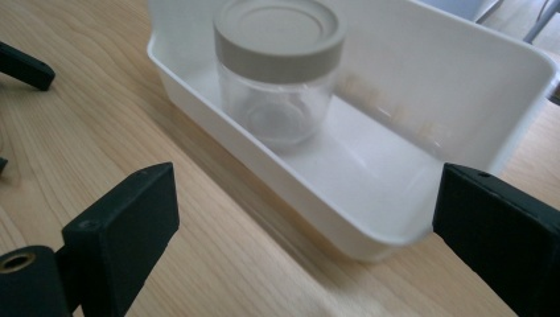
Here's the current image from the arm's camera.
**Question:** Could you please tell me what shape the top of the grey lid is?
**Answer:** The top of the grey lid is round.

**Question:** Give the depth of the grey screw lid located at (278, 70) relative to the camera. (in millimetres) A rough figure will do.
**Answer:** 156

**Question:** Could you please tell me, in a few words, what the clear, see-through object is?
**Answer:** A lidded jar

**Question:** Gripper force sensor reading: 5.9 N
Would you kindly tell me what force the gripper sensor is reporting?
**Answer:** The gripper force sensor is reporting 5.9 N.

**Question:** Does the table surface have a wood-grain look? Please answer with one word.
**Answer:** Yes

